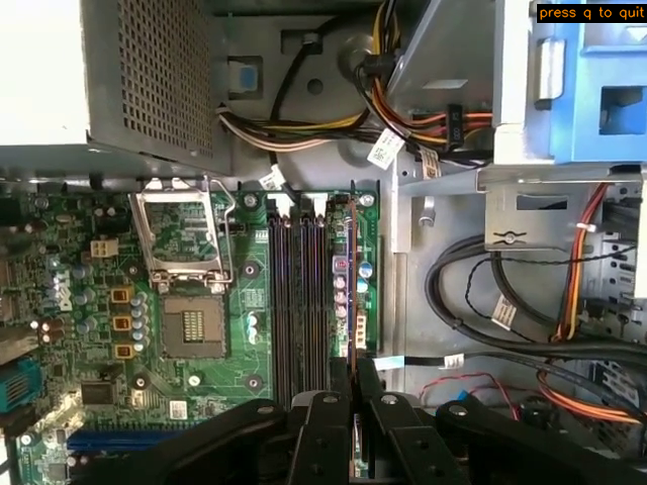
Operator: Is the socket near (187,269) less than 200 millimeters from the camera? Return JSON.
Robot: {"result": false}
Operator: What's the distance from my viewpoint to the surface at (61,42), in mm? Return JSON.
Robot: {"result_mm": 102}
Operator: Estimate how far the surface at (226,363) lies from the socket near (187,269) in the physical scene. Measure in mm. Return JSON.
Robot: {"result_mm": 67}
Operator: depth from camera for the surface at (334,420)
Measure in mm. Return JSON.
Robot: {"result_mm": 104}
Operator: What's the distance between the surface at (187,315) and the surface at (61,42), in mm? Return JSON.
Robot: {"result_mm": 184}
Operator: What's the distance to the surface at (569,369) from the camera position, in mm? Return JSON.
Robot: {"result_mm": 265}
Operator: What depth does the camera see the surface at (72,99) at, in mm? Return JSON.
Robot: {"result_mm": 103}
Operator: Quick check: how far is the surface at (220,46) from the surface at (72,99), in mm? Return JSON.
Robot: {"result_mm": 152}
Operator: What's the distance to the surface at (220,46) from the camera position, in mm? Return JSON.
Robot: {"result_mm": 233}
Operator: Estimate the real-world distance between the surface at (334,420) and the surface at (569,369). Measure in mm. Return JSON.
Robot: {"result_mm": 231}
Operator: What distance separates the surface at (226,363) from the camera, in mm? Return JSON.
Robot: {"result_mm": 261}
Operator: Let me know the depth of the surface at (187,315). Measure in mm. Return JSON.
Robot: {"result_mm": 257}
